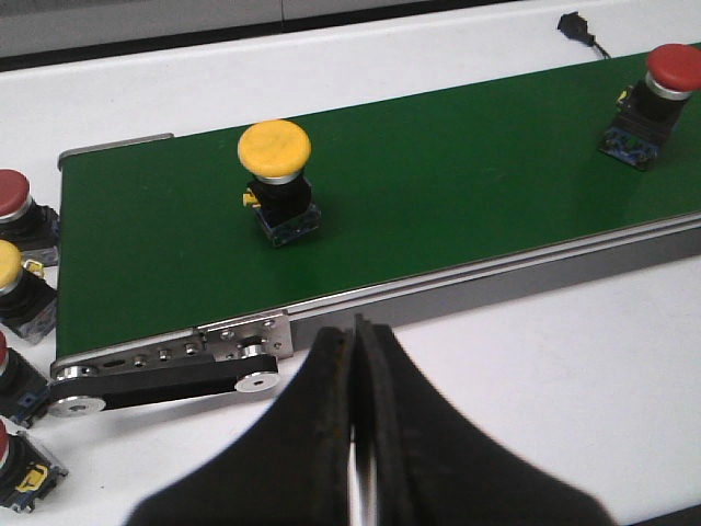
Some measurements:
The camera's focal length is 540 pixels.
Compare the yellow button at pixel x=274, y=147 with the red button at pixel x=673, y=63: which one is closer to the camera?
the yellow button
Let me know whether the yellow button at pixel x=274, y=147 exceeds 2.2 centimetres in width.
yes
